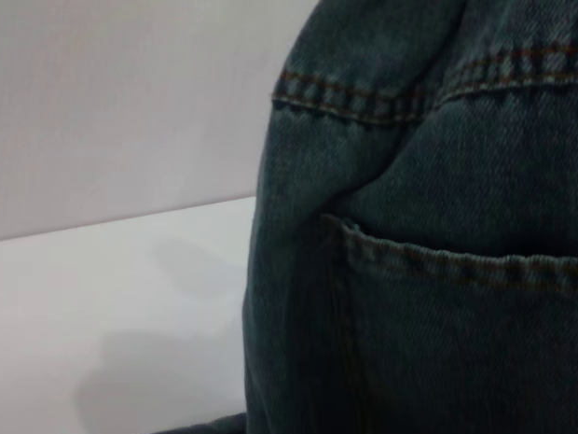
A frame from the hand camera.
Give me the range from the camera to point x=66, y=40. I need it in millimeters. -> Point x=66, y=40 sits about 338 millimeters away.
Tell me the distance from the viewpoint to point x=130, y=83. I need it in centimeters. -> It's about 38.6 centimeters away.
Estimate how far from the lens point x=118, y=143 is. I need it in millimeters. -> Approximately 401 millimeters.
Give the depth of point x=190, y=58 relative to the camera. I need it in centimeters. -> 41.5 centimeters from the camera.
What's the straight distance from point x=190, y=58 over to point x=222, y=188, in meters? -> Just about 0.133 meters.
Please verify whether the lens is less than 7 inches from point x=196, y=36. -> No.
